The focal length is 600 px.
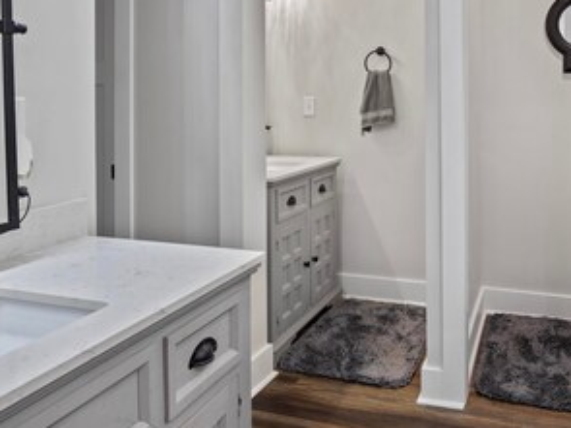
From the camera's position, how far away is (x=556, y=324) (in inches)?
130

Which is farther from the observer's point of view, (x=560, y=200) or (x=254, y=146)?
(x=560, y=200)

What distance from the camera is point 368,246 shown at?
12.6ft

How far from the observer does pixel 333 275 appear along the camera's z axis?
12.5 ft

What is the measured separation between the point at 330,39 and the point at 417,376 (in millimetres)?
2117

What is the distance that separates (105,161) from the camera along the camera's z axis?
2.82 meters

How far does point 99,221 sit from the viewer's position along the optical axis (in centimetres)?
286

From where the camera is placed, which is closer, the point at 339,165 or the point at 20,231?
the point at 20,231

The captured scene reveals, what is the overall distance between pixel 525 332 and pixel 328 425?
54.3 inches

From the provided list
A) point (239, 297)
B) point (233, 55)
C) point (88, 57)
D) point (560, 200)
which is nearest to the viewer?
point (239, 297)

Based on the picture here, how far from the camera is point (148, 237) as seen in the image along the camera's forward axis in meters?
2.81

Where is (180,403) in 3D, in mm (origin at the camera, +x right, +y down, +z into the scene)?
(-199, 372, 1286)

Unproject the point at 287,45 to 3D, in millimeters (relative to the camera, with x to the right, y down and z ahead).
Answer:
(21, -1115, 3875)

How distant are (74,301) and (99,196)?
1.65 metres

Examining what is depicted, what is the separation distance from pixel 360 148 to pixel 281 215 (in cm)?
100

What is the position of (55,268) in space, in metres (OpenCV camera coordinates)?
(-0.52, 0.12, 1.48)

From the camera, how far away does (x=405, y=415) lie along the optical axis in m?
2.50

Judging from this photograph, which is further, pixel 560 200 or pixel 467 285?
pixel 560 200

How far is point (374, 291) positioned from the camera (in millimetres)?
3867

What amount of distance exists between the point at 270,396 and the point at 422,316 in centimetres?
120

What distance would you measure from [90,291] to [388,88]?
268 cm

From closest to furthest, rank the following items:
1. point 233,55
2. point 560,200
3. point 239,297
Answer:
point 239,297 < point 233,55 < point 560,200

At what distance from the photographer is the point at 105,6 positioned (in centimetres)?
272
